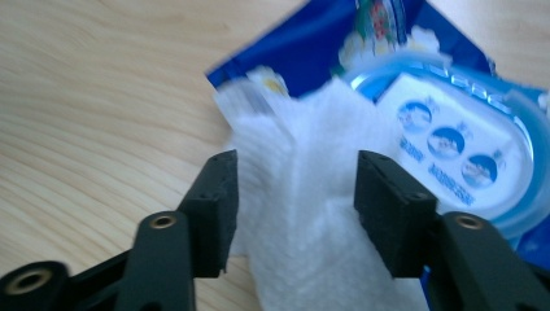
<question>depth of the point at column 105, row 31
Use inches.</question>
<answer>9 inches.</answer>
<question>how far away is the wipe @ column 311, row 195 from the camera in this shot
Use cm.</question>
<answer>11 centimetres.</answer>
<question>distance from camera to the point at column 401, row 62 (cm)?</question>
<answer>14 centimetres.</answer>
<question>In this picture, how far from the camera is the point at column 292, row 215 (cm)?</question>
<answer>10 centimetres.</answer>
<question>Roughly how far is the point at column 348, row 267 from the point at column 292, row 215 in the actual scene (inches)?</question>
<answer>1 inch.</answer>
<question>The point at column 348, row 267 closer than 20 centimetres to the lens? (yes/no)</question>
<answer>Yes.</answer>
